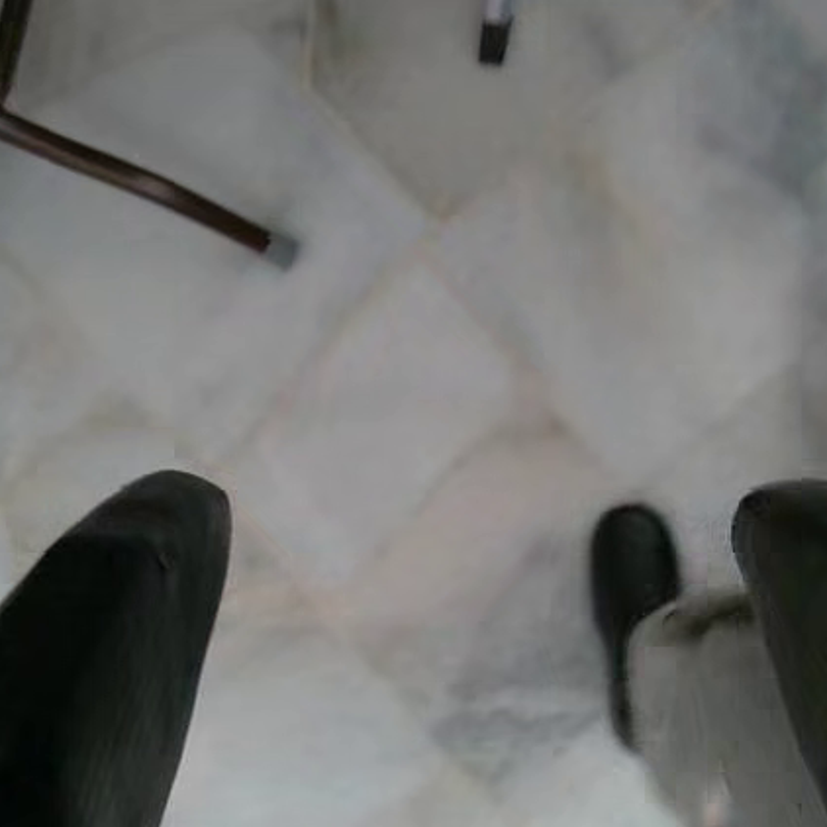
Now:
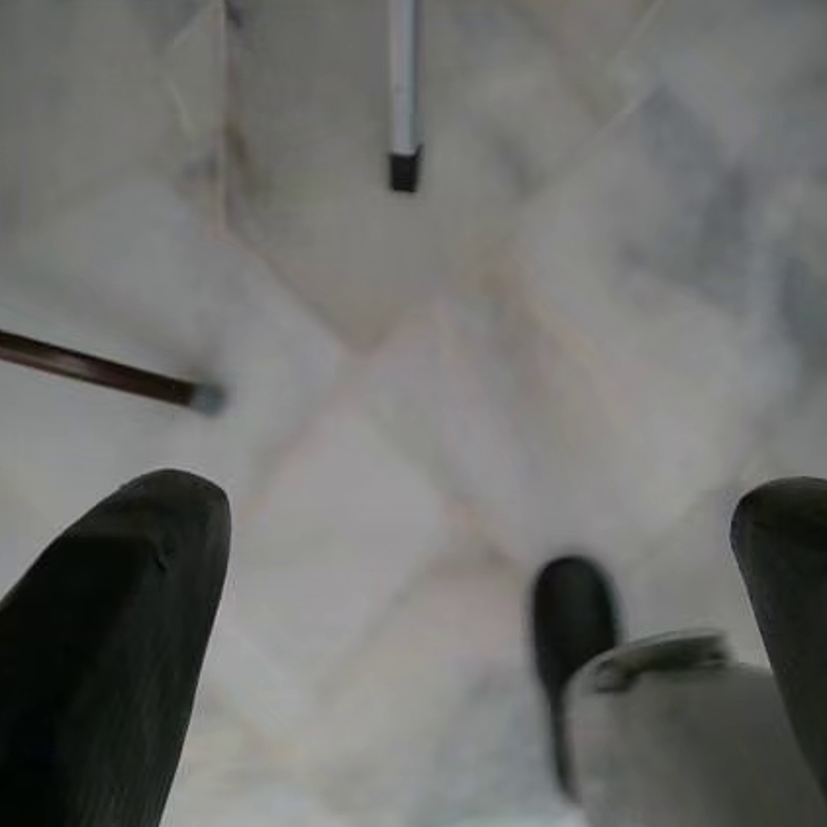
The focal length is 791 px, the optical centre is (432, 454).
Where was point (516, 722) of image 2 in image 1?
[565, 592]
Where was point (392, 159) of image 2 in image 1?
[484, 28]
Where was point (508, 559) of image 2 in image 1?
[569, 429]
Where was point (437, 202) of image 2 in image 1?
[525, 76]
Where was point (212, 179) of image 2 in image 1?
[301, 37]
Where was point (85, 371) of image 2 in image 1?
[168, 197]
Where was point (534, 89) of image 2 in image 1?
out of view
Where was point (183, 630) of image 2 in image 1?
on the gripper
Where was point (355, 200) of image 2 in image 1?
[442, 68]
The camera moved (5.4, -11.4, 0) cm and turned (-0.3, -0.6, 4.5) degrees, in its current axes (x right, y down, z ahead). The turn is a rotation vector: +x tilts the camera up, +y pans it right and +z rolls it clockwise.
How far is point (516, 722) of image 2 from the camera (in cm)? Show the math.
In image 1: (565, 592)
Lens distortion: small
Corrected for the turn = (565, 592) rotated by (0.3, 0.6, -4.5) degrees = (584, 577)
Disparity in y = 577 - 722 = -145 px
Pixels from centre = 577 - 454 = 123 px
Depth = (focal length * move down - pixels from centre * move ahead) / disparity = (791 * (-11.4) - 123 * 0) / (-145) = (-9017.4 - 0) / (-145) = -9017.4 / (-145) = 62.2 cm
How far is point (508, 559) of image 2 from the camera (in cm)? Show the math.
In image 1: (569, 429)
Lens distortion: small
Corrected for the turn = (569, 429) rotated by (0.3, 0.6, -4.5) degrees = (575, 414)
Disparity in y = 414 - 559 = -145 px
Pixels from centre = 414 - 454 = -40 px
Depth = (focal length * move down - pixels from centre * move ahead) / disparity = (791 * (-11.4) - (-40) * 0) / (-145) = (-9017.4 - 0) / (-145) = -9017.4 / (-145) = 62.2 cm
